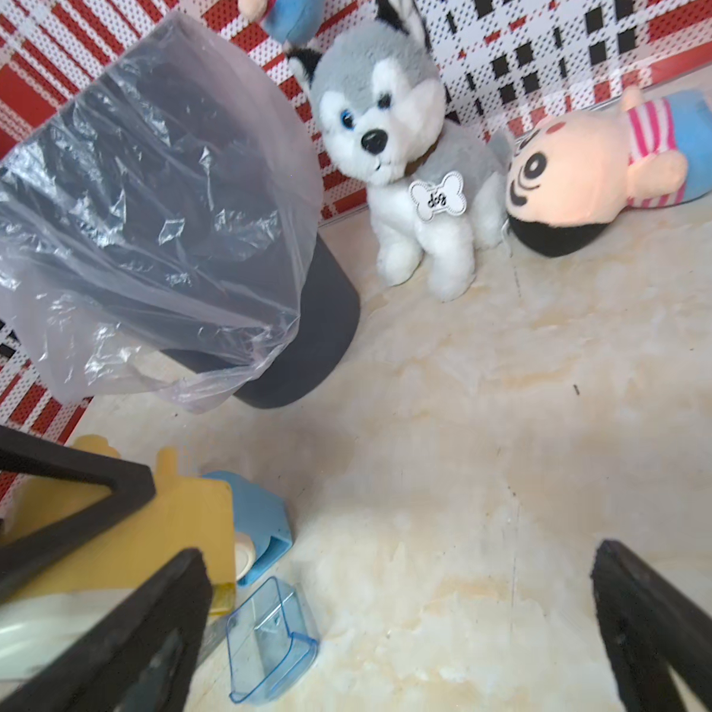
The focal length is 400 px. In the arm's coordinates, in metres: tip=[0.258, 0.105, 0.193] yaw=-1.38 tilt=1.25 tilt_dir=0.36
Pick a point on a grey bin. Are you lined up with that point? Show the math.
Grey bin: at (144, 203)
Going straight down, the gripper lands at: (558, 673)
Gap right in the image ~ -0.163 m
Gap up in the image ~ 0.218 m
Image right, in the arm's axes = (cos(yaw), sin(yaw)) = (cos(-1.38), sin(-1.38)) = (0.190, -0.982)
Image up, in the arm's axes = (-sin(yaw), cos(yaw)) = (0.982, 0.190)
Move = gap right * image right + gap up * image up = -0.163 * (0.190, -0.982) + 0.218 * (0.982, 0.190) = (0.183, 0.201) m
New position = tip + move = (0.258, 0.105) + (0.183, 0.201) = (0.441, 0.306) m
Length of the move = sqrt(0.183**2 + 0.201**2) = 0.272 m
Lined up (within 0.02 m)? 0.272 >= 0.02, so no
